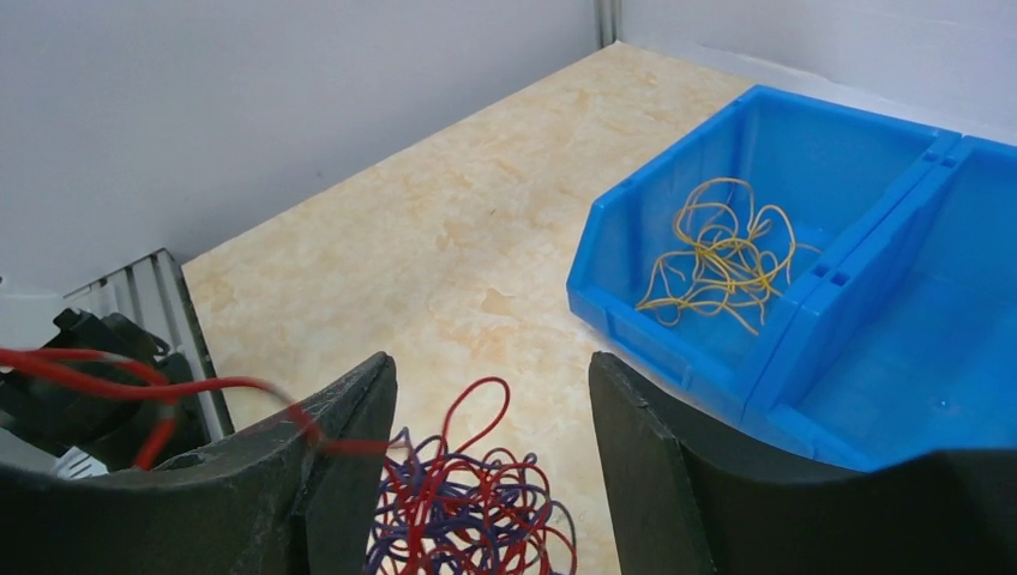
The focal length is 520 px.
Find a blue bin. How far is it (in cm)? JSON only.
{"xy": [831, 161], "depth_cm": 41.2}
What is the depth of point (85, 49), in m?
0.50
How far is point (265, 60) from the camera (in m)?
0.60
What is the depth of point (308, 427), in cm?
8.9
